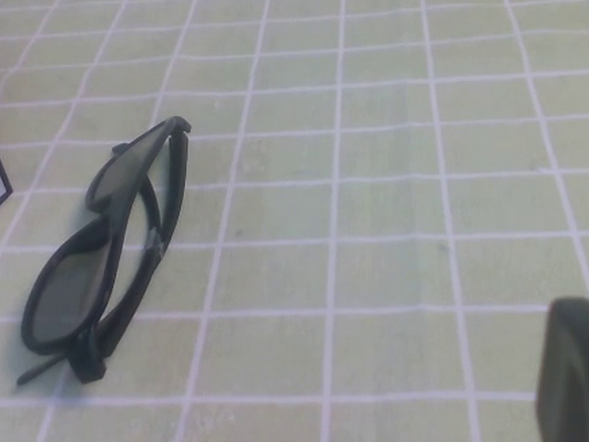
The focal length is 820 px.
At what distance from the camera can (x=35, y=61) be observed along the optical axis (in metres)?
0.47

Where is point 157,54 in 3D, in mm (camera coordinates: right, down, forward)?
(-78, -94, 465)

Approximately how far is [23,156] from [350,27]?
192 millimetres

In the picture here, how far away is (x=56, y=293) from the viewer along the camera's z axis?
32.3cm

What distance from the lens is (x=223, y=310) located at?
1.028 ft

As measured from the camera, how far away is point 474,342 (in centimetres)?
28.8

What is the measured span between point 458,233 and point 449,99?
0.314 ft

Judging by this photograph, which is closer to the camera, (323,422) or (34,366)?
(323,422)

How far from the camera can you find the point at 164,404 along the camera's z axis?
0.931 feet

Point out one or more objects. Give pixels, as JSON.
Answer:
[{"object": "glasses", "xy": [110, 256]}]

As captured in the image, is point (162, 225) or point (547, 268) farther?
point (162, 225)

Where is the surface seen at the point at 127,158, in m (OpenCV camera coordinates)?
(-0.075, -0.028, 0.369)

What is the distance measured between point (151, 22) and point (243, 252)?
0.720 feet

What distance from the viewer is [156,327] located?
12.22 inches

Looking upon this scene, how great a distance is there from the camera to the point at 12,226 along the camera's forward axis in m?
0.37

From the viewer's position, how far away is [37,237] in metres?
0.36

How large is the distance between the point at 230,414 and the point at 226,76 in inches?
8.51

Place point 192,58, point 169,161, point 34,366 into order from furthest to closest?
point 192,58
point 169,161
point 34,366
